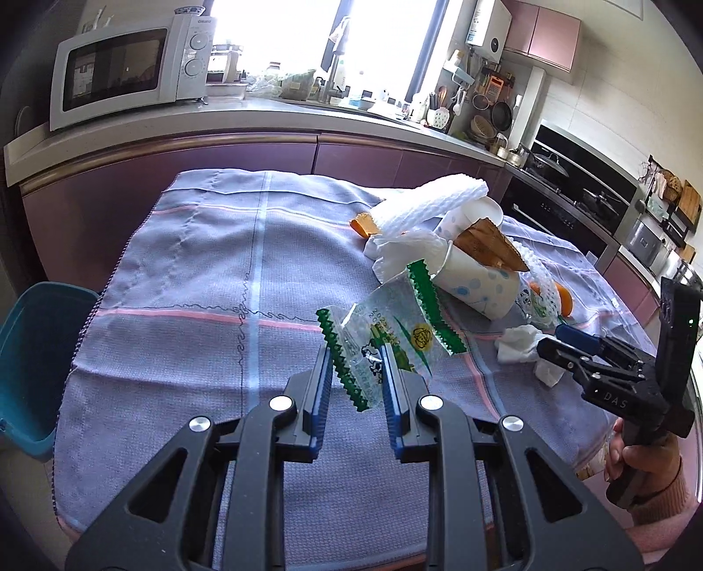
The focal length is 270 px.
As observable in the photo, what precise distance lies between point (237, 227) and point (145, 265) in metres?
0.098

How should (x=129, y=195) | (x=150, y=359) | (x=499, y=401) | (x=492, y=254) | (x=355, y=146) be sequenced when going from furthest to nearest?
(x=355, y=146) > (x=129, y=195) > (x=492, y=254) > (x=499, y=401) > (x=150, y=359)

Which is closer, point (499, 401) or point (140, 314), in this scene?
point (140, 314)

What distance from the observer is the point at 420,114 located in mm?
1500

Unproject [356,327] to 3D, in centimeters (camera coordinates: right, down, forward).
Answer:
(0.1, 2.2, 13.3)

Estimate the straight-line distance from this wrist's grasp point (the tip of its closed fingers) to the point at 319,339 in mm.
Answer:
57

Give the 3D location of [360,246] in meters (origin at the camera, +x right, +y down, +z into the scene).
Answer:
(0.007, -0.039, 0.286)

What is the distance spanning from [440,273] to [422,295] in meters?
0.096

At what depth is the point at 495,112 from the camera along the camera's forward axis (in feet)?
5.378

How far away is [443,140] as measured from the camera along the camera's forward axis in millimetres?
924

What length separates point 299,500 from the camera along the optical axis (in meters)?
0.101

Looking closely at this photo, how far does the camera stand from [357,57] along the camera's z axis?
1.123 metres

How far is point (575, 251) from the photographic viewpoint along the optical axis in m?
0.566

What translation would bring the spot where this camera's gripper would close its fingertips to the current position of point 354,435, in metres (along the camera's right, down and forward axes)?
(0.000, 0.051, 0.006)

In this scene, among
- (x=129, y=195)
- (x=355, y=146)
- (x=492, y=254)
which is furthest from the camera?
(x=355, y=146)

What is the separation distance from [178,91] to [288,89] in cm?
55.1

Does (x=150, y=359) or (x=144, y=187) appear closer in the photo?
(x=150, y=359)

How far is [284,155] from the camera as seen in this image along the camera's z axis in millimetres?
579

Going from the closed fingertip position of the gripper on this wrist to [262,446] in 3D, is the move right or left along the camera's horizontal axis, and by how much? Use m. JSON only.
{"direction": "left", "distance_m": 0.024}

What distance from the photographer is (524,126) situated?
155.6cm

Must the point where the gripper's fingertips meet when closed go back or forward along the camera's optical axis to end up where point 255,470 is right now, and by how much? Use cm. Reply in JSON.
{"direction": "back", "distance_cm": 8.0}

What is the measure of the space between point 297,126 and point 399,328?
23.17 inches

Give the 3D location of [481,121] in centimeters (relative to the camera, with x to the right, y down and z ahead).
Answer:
(102.2, -130.2, 171.7)

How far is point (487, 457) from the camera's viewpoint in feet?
0.203

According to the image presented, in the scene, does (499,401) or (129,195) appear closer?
(499,401)

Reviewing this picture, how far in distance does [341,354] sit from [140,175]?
1.774ft

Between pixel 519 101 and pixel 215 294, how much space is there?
246.2 cm
